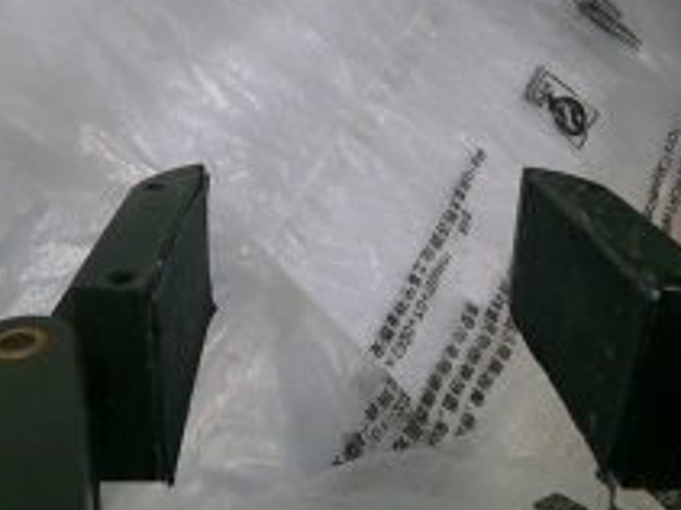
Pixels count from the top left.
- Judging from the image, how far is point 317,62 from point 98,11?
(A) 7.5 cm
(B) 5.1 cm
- B
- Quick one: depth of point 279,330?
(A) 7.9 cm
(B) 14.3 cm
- B
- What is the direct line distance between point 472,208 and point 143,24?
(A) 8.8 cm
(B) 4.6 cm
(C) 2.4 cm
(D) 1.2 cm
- A
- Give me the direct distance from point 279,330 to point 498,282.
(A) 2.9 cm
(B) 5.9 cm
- B
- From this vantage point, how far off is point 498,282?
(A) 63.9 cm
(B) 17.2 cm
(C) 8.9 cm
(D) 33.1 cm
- B
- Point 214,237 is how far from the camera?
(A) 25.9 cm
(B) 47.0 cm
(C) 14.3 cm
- C
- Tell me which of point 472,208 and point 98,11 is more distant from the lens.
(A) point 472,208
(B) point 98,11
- A
